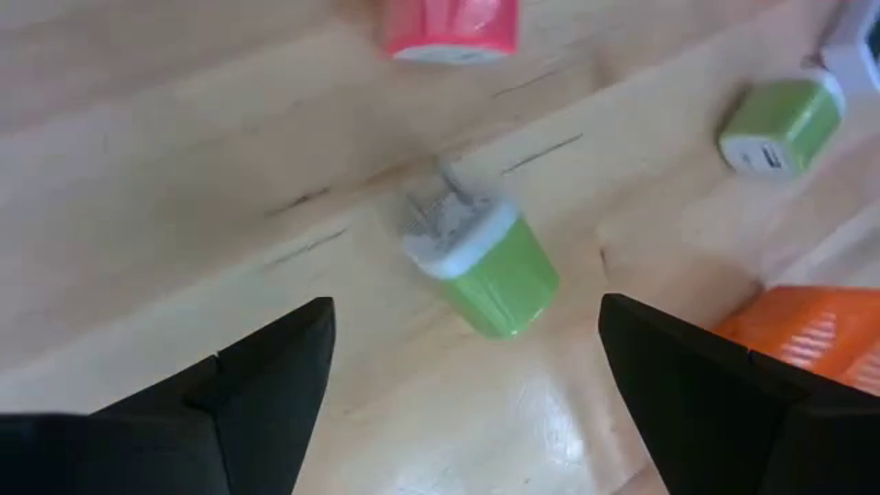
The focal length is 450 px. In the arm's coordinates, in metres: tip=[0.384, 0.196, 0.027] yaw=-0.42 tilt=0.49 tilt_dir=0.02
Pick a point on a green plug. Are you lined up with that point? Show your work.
Green plug: pixel (484, 275)
Where the gripper would land: (445, 299)
Offset right in the image ~ 0.009 m
Offset up in the image ~ 0.007 m
Image right, in the arm's axes = (cos(yaw), sin(yaw)) = (cos(-0.42), sin(-0.42)) = (0.913, -0.408)
Image up, in the arm's axes = (-sin(yaw), cos(yaw)) = (0.408, 0.913)
Move = offset right * image right + offset up * image up = 0.009 * (0.913, -0.408) + 0.007 * (0.408, 0.913) = (0.011, 0.003) m
New position = tip + move = (0.384, 0.196) + (0.011, 0.003) = (0.395, 0.199) m
Length of the move = sqrt(0.011**2 + 0.003**2) = 0.011 m
Lined up (within 0.02 m)? 0.011 < 0.02, so yes
